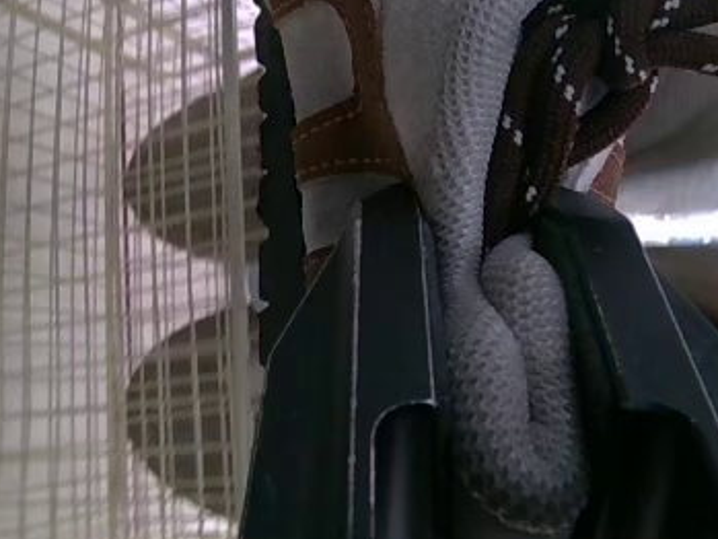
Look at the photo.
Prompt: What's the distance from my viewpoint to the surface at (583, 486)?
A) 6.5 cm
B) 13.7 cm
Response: A

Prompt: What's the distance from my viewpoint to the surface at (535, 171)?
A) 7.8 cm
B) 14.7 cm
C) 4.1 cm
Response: A

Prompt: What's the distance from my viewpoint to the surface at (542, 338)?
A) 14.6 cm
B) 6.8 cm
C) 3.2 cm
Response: B

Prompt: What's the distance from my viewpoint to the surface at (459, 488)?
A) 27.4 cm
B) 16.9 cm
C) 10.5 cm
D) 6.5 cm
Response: D

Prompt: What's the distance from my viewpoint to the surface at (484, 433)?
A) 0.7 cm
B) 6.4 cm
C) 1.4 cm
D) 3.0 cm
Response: B

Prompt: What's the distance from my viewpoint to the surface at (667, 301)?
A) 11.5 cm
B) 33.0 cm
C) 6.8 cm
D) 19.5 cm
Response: C

